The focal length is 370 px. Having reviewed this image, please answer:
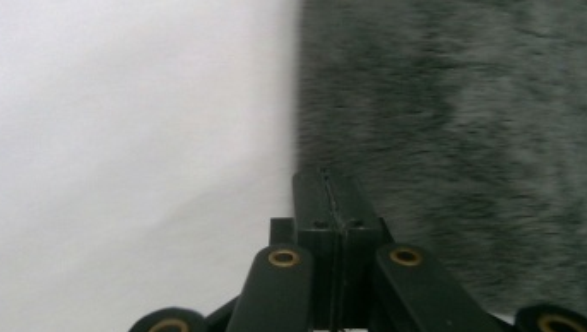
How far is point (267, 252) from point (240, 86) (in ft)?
0.292

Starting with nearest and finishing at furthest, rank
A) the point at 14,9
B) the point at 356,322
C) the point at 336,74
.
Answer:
1. the point at 356,322
2. the point at 336,74
3. the point at 14,9

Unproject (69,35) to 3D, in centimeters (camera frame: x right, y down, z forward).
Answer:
(-8.9, -5.2, 14.5)

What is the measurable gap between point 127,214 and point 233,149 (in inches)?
1.67

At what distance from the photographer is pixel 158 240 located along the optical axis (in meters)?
0.119

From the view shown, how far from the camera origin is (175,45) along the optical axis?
15.0cm

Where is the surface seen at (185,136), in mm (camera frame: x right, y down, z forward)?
(-39, -11, 135)

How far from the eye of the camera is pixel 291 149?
0.138 meters

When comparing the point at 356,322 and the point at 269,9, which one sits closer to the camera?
the point at 356,322

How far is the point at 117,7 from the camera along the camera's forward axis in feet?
0.502

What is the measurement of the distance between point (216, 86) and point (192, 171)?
0.037m

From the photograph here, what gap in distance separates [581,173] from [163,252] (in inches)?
5.17

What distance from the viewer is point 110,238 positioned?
118mm

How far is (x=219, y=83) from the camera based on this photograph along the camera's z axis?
0.476 feet

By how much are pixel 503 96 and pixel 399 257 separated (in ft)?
0.265

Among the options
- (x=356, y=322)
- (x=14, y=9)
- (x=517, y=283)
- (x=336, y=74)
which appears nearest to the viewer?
(x=356, y=322)

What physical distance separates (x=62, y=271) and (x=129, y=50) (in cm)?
8.6

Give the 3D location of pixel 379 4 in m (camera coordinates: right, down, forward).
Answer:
(0.030, -0.057, 0.134)

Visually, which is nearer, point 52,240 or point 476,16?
point 52,240

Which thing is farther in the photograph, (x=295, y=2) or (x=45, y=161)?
(x=295, y=2)

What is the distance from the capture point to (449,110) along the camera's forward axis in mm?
118

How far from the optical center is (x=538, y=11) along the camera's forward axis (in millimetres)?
146

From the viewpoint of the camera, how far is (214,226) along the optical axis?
12.4cm
